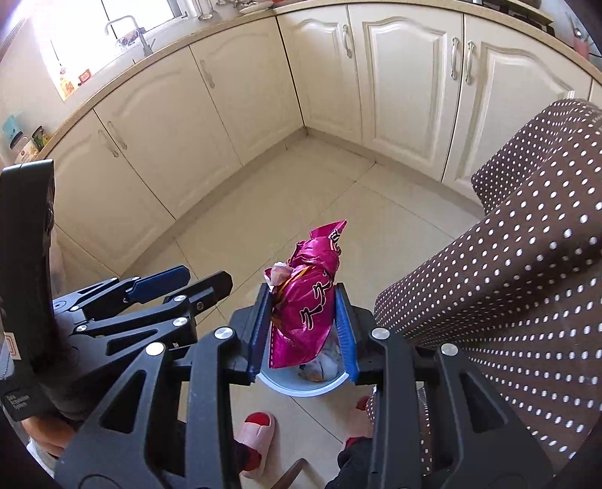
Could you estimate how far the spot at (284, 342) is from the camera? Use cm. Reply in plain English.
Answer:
About 11.3 cm from the camera.
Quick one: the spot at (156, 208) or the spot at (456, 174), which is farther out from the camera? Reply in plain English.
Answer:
I'd go with the spot at (156, 208).
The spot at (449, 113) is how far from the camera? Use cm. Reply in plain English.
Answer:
The depth is 55.5 cm.
